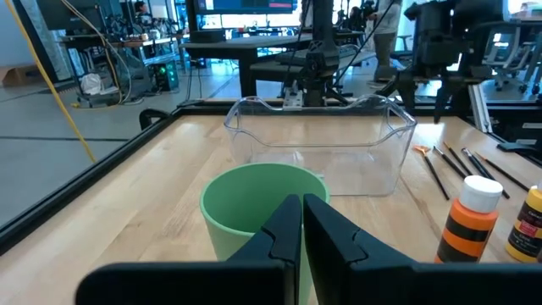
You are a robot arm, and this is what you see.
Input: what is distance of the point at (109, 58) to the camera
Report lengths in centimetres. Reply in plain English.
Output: The point at (109, 58) sits 390.3 cm from the camera.
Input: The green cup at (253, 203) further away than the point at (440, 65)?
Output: no
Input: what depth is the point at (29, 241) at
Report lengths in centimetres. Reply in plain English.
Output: The camera is separated from the point at (29, 241) by 32.9 cm.
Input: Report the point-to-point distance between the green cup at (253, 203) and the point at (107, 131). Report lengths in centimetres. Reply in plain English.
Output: The straight-line distance between the green cup at (253, 203) and the point at (107, 131) is 344.1 cm.
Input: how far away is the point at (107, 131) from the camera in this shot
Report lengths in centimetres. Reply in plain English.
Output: Relative to the camera, the point at (107, 131) sits at a depth of 307.2 cm.
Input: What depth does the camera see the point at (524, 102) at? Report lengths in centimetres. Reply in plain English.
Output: The point at (524, 102) has a depth from the camera of 70.6 cm.
